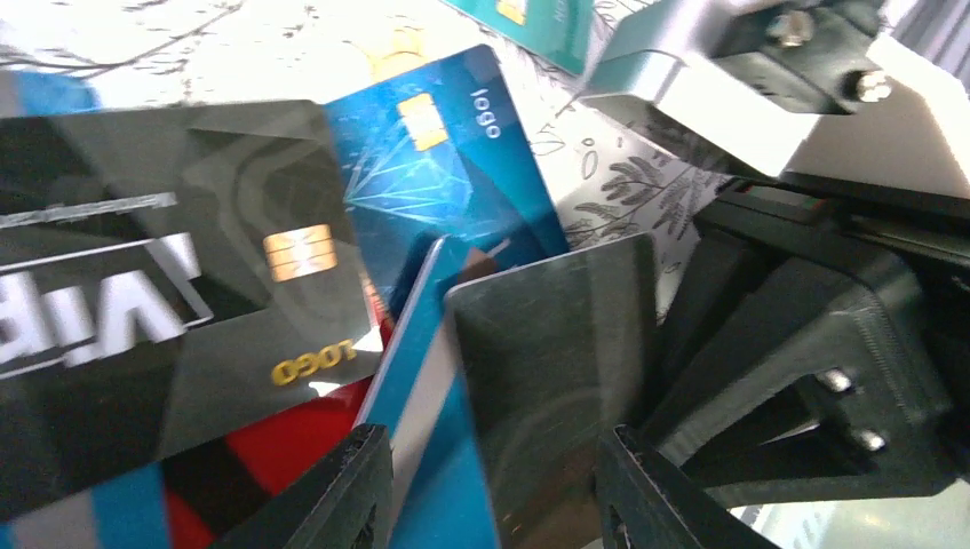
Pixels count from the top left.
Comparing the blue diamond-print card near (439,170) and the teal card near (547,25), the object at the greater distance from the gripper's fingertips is the teal card.
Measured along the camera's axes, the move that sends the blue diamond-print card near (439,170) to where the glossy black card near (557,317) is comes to 2.7 centimetres right, 3.3 centimetres down and 1.0 centimetres forward.
